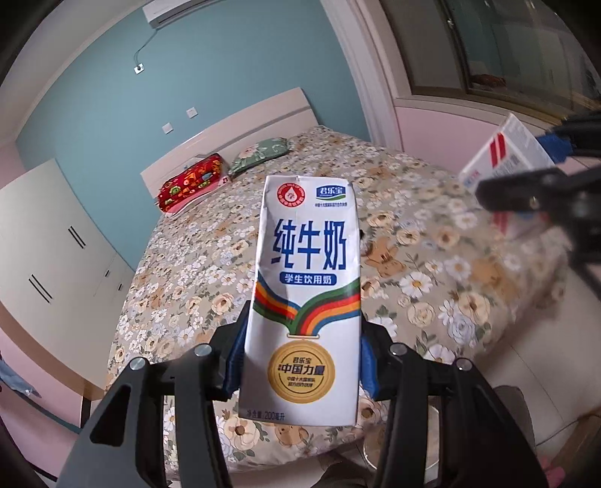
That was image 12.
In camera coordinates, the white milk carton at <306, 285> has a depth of 10 cm.
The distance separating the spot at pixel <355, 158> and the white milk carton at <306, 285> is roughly 124 cm.
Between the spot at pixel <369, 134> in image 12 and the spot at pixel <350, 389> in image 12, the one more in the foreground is the spot at pixel <350, 389> in image 12.
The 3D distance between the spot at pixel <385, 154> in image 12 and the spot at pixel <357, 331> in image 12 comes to 122 cm.
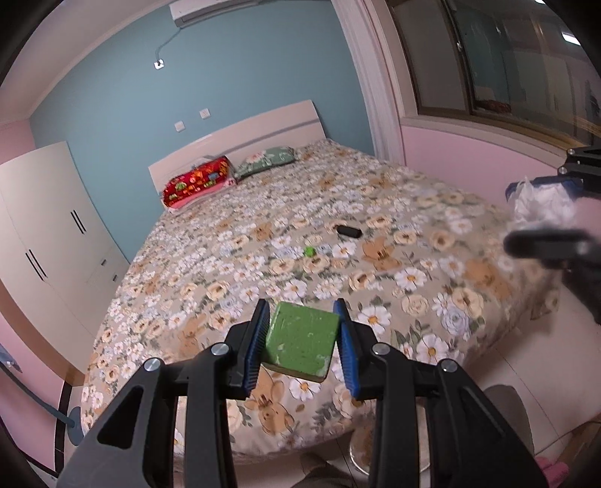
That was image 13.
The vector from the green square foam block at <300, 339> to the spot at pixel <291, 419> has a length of 39 cm.
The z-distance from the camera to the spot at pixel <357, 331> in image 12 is 9 cm.
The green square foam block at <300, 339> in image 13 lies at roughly 9 cm from the camera.
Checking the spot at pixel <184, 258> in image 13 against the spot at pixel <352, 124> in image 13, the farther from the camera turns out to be the spot at pixel <352, 124> in image 13.
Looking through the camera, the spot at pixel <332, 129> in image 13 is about 213 cm away.
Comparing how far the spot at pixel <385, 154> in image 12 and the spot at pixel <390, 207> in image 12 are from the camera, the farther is the spot at pixel <385, 154> in image 12.
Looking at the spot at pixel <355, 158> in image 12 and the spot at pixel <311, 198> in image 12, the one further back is the spot at pixel <355, 158> in image 12.
